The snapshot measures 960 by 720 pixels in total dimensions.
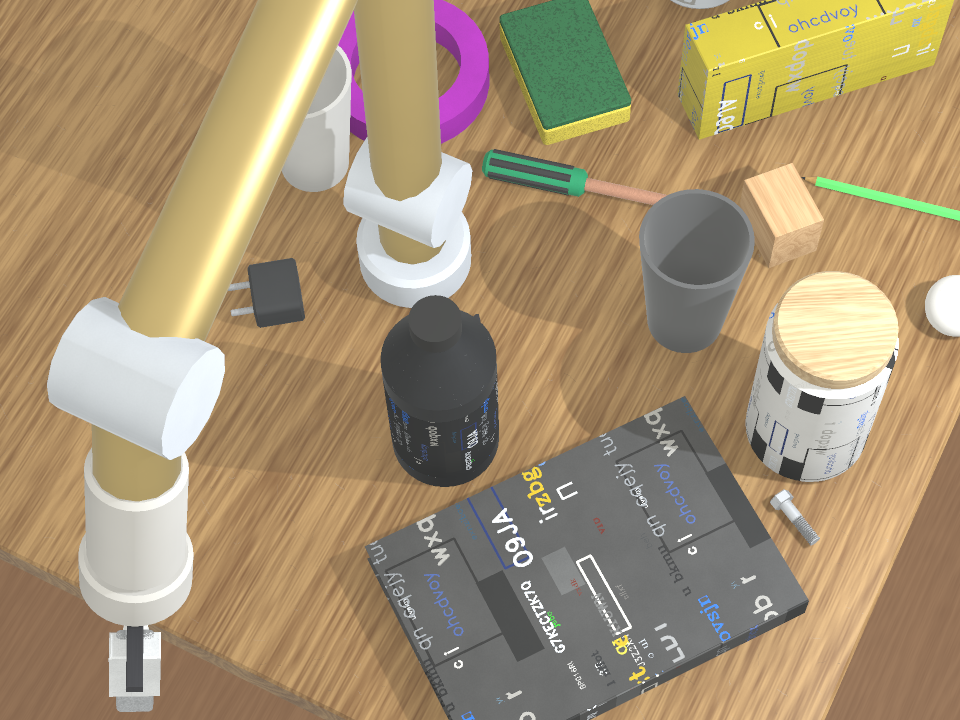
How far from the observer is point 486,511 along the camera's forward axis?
1.25 m

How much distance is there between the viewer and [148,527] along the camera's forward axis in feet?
3.28

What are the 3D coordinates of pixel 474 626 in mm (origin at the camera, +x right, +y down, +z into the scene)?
(-3, 160, 1214)

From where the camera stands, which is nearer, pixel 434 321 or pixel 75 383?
pixel 75 383

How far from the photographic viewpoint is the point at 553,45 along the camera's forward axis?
4.577 feet

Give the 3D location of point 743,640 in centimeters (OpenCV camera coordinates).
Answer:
(15.9, 16.9, 122.3)

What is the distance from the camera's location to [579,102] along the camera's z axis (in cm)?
137.4

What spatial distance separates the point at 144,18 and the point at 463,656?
0.53 meters

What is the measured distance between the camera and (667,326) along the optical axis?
128.4 cm

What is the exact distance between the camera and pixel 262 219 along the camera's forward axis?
4.490 feet

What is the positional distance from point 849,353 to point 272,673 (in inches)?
15.53

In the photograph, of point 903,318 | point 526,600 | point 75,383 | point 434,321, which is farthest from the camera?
point 903,318

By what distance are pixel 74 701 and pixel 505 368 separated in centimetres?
106.2

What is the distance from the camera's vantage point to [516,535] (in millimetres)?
1240

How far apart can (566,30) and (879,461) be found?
0.37 meters

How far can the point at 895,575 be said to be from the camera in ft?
7.37

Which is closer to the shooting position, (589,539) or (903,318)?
(589,539)

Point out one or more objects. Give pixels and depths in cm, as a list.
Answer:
- bolt [794, 515]: 125.4 cm
- bottle [441, 393]: 117.0 cm
